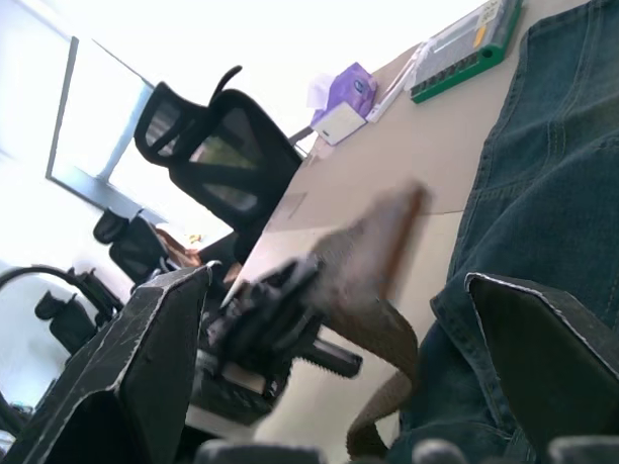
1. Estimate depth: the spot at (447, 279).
330 mm
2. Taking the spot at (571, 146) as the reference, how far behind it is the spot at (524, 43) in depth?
132 mm
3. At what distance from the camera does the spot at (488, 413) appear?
217 mm
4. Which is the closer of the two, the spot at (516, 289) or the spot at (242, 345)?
The spot at (516, 289)
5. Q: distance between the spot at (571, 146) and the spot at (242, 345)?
281 mm
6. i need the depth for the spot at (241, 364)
184 mm
